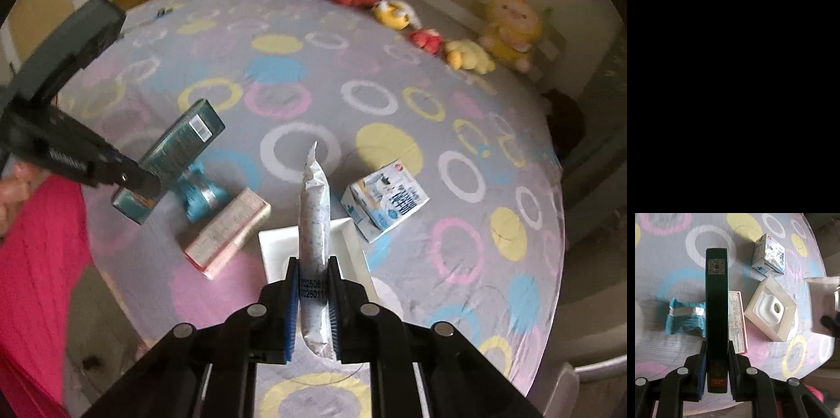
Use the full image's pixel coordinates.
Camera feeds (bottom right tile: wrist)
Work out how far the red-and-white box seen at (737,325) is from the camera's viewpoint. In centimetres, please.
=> 20.2 centimetres
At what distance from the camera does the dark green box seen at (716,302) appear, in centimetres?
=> 9.9 centimetres
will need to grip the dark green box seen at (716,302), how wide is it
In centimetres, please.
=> 1.6 centimetres
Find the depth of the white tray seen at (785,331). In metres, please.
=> 0.255 metres
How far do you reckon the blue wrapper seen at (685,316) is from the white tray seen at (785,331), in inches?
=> 8.0 inches
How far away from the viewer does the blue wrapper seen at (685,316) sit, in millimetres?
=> 177 millimetres
